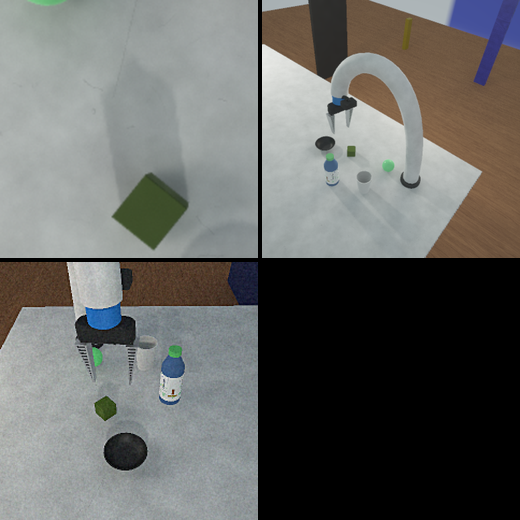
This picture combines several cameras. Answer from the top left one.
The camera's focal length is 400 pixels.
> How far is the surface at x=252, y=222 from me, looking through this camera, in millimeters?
Around 302 millimeters.
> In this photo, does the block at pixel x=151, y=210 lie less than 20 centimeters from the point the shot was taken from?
nope
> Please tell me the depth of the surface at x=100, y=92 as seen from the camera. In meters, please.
It's about 0.331 meters away.
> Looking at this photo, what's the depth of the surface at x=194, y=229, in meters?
I'd estimate 0.310 meters.
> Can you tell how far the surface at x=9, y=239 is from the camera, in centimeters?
About 33.5 centimeters from the camera.
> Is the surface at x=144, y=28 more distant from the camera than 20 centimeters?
yep
